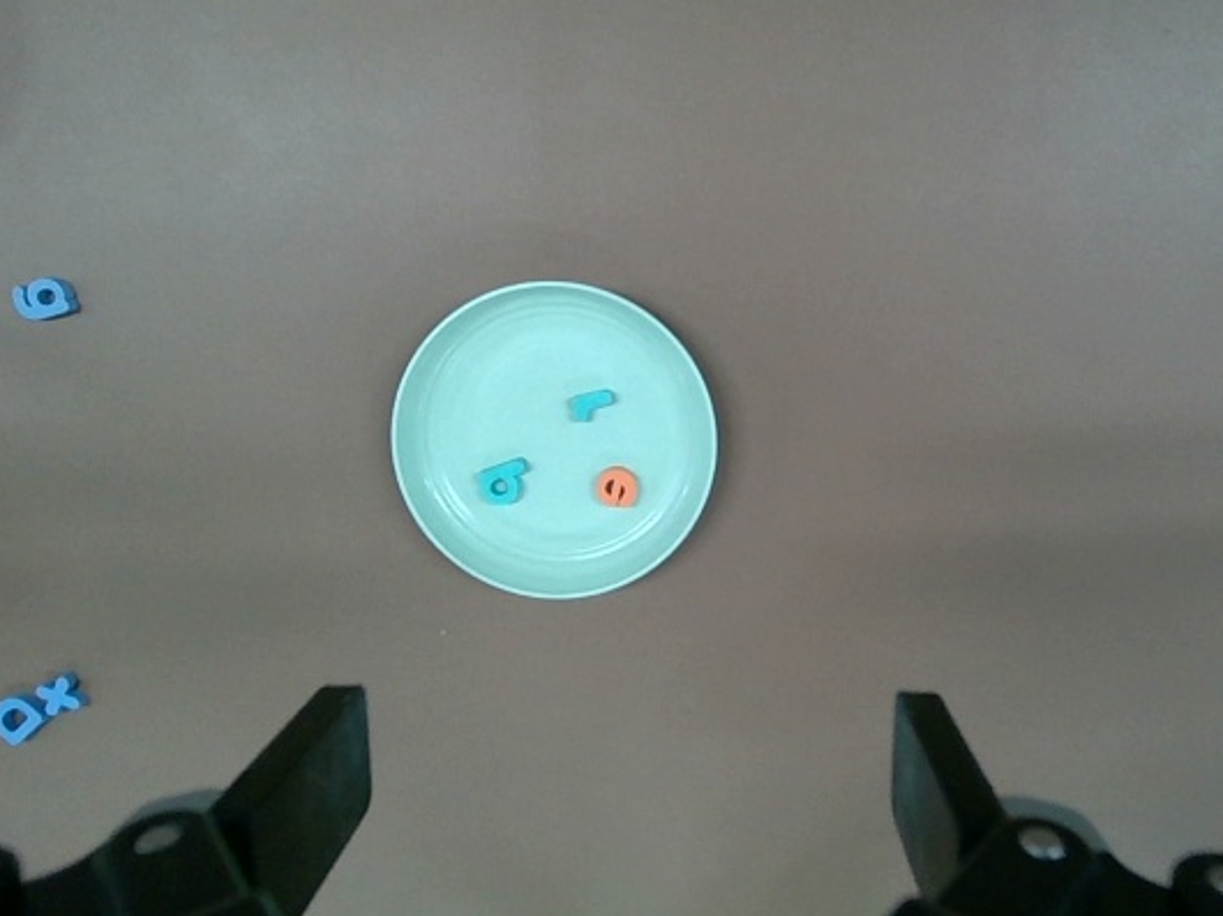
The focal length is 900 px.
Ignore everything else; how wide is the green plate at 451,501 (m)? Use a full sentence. The breadth of the green plate at 451,501 is about 0.199 m.
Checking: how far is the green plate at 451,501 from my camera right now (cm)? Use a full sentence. The range from the camera to the green plate at 451,501 is 56.8 cm.
